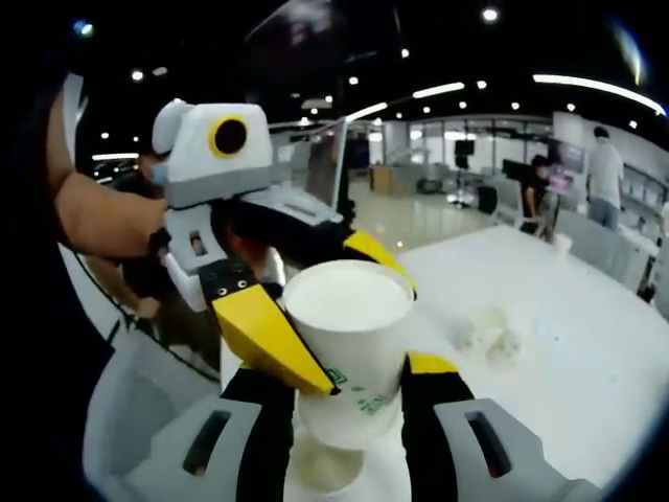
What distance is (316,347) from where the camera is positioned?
73 mm

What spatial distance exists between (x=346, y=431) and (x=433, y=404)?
0.168ft

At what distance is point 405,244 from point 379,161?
3.510 m

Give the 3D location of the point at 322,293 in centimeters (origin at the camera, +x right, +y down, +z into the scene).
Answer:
(-0.9, 1.5, 8.7)

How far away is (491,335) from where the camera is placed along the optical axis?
0.261 metres

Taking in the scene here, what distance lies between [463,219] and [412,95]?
9.836 ft

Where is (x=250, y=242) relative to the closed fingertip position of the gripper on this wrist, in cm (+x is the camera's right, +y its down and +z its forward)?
(-8.5, -6.5, 3.4)

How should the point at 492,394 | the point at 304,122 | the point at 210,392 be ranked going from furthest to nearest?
the point at 304,122
the point at 210,392
the point at 492,394

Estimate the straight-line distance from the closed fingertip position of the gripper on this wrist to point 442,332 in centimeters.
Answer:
30.8

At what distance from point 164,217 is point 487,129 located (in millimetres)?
5964

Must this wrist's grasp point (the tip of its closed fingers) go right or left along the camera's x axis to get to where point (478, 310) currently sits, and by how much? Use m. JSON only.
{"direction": "right", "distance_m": 0.205}

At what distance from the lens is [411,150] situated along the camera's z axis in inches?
206.68

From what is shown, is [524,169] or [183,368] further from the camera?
[524,169]

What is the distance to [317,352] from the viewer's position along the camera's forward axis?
0.074 m

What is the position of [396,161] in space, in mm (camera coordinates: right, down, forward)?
(1389, -2494, 5460)

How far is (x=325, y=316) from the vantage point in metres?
0.075

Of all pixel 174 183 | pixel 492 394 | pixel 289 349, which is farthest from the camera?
pixel 492 394

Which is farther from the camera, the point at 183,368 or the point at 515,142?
the point at 515,142

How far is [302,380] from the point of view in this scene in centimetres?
6.2

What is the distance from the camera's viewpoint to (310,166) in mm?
691

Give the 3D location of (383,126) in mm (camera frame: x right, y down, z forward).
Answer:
(1033, -3472, 5203)

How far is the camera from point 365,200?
17.048 feet

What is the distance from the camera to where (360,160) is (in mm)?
5549

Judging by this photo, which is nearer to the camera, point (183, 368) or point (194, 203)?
point (194, 203)

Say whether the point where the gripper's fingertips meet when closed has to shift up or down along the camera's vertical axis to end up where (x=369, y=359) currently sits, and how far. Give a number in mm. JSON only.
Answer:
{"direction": "up", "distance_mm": 18}

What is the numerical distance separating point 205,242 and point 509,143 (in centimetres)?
587.8

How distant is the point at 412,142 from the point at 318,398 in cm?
620.0
